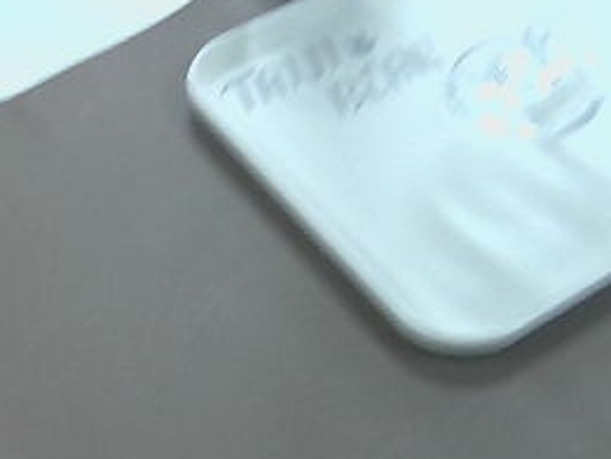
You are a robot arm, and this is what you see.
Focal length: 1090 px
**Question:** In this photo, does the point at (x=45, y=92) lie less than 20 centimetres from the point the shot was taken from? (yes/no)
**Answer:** No.

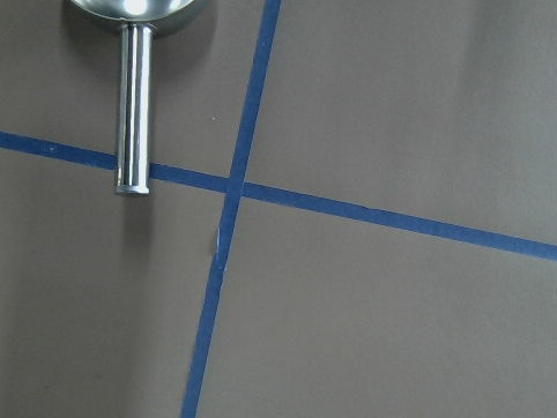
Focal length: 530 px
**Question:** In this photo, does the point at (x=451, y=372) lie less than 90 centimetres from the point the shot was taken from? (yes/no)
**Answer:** Yes.

